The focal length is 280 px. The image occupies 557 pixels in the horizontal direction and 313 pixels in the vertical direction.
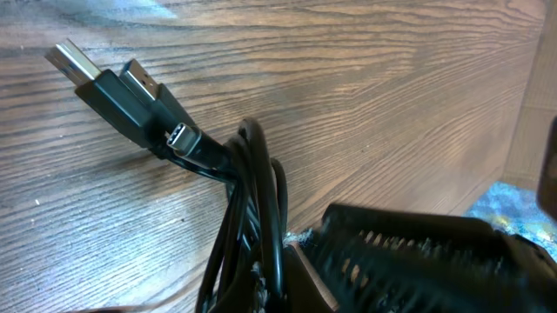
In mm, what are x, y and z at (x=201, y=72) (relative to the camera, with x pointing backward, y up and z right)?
(-177, 53, -49)

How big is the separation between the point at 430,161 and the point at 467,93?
13.3 cm

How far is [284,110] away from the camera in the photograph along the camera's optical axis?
0.228 m

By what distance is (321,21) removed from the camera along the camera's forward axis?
0.226m

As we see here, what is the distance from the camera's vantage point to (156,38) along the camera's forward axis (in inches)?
6.15

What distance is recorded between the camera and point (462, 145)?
20.16 inches

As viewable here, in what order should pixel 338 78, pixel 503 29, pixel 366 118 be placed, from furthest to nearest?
pixel 503 29 → pixel 366 118 → pixel 338 78

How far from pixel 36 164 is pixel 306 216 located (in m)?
0.216

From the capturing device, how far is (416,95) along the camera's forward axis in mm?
355

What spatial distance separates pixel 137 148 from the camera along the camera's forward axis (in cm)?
16.7

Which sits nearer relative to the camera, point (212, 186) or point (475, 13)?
point (212, 186)

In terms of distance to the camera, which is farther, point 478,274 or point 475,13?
point 475,13

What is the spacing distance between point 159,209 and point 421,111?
34.2 centimetres

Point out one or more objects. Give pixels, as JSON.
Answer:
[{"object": "cables", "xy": [245, 196]}]

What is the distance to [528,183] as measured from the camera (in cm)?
73.6

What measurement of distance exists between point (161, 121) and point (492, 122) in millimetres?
687

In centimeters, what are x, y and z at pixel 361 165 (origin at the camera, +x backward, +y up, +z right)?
(-32.2, -1.0, 9.4)

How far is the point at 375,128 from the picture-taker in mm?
318
